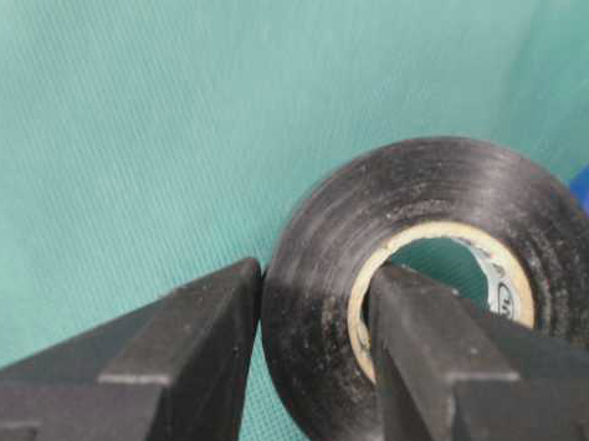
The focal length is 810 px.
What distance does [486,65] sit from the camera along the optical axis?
0.201 meters

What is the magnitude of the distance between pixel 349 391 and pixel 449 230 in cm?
3.3

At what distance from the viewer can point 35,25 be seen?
190mm

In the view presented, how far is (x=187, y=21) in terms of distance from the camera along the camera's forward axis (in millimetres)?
194

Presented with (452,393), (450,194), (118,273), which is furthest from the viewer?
(118,273)

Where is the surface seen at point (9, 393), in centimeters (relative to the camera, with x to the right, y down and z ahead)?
(-3.0, 1.8, 8.4)

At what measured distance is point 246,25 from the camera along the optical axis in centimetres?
19.6

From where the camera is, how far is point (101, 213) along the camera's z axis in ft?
0.625

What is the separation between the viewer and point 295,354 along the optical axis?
141mm

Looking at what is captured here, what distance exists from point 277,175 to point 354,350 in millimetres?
66

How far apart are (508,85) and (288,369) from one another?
0.102 meters

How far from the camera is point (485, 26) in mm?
202

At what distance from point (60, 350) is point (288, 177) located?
10.5cm

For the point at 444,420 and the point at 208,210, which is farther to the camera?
the point at 208,210

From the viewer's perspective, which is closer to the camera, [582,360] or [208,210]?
[582,360]

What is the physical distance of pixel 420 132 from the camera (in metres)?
0.200

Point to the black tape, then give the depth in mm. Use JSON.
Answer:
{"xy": [548, 250], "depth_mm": 141}

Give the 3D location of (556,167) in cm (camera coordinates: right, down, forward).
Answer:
(6.6, -1.3, 20.3)
